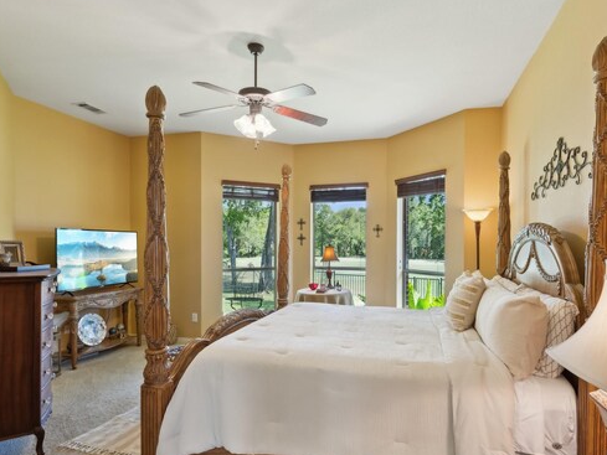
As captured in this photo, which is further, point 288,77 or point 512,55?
point 288,77

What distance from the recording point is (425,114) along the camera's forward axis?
165 inches

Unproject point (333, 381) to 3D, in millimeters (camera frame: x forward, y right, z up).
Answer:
(1796, 150, -750)

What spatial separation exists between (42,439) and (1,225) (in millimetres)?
2139

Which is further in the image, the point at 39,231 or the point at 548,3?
the point at 39,231

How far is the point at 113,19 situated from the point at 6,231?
8.09 feet

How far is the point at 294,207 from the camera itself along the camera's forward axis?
5.62 meters

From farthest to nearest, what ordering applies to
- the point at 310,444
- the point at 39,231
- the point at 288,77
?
the point at 39,231
the point at 288,77
the point at 310,444

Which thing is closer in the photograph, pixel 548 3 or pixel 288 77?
pixel 548 3

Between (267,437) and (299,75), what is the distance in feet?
9.10

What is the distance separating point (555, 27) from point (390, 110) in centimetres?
185

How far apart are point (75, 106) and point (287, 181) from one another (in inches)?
96.4

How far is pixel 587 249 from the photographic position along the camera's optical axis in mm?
1342

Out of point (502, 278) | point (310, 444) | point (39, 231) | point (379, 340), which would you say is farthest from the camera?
point (39, 231)

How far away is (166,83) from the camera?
11.8ft

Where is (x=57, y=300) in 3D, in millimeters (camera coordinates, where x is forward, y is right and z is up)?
(4067, -2508, -760)

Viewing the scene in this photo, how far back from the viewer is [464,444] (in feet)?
5.06

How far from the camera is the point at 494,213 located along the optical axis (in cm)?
380

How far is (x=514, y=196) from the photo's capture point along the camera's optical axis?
3.37 metres

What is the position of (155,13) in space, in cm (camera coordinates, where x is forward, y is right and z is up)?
(251, -92, 135)

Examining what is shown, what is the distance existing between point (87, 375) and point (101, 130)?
297 centimetres

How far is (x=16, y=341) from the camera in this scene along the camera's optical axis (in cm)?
244

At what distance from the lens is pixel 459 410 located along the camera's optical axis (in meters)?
1.57
